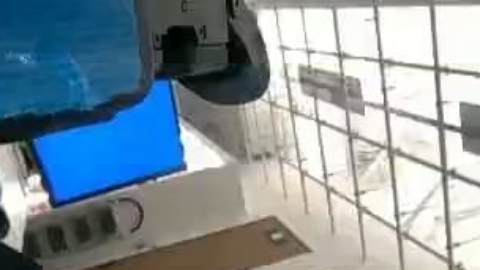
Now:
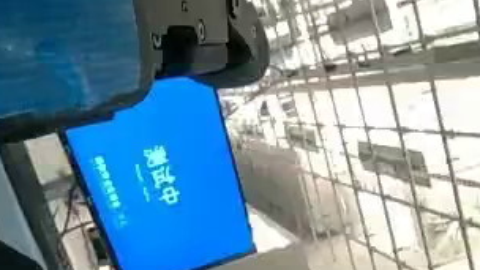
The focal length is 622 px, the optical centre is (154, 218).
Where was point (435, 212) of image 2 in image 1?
[366, 140]
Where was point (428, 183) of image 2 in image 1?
[362, 111]
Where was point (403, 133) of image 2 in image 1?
[343, 59]
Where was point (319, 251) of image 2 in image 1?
[253, 173]
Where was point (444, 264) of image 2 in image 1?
[370, 191]
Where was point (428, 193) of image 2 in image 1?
[361, 121]
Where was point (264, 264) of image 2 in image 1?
[197, 182]
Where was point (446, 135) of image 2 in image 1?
[384, 63]
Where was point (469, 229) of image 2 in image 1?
[397, 159]
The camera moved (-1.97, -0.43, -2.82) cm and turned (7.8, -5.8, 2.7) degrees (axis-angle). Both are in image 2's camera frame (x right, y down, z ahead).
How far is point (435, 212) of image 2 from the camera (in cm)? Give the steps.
In image 1: (366, 140)
Lens distortion: small
Without the rotation = (366, 140) rotated by (-7.8, 5.8, -2.7) degrees = (435, 212)
Shift in x = 435 - 435 = 0 px, too small to triangulate
Depth by eye ≈ 390.0 cm
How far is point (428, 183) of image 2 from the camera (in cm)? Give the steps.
In image 1: (362, 111)
Lens distortion: small
Without the rotation = (362, 111) rotated by (-7.8, 5.8, -2.7) degrees = (427, 183)
Shift in x = 427 - 428 = -1 px, too small to triangulate
Depth by eye ≈ 387.1 cm
